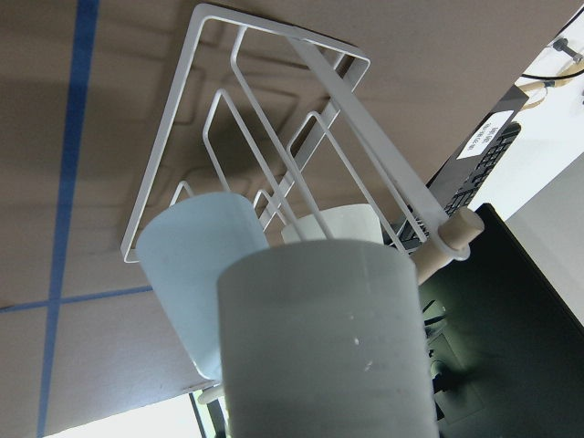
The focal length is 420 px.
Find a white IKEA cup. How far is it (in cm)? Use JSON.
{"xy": [325, 353], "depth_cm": 10.5}
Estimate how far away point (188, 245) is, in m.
0.221
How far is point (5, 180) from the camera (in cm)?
26.8
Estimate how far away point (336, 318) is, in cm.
10.7
